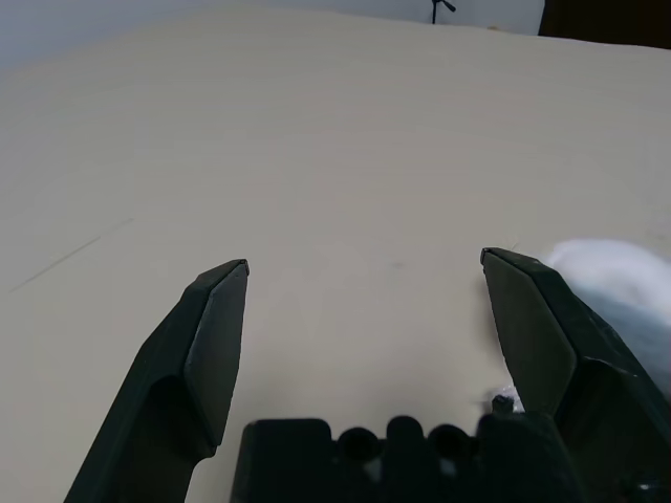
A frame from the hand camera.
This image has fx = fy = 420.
Point [277, 431] has a depth from the camera of 63 mm.
Point [593, 367] appears at a camera distance of 74 mm.
As the crow flies, point [538, 361] to point [115, 458] is 82 mm.
The z-distance from the camera to point [115, 458] is 62 mm.
The distance from the camera to point [524, 300] is 96 mm.
From where the picture was taken, point [225, 355] is about 101 mm away.
In the depth comparison of point [126, 418] and point [538, 361], the closer one is point [126, 418].
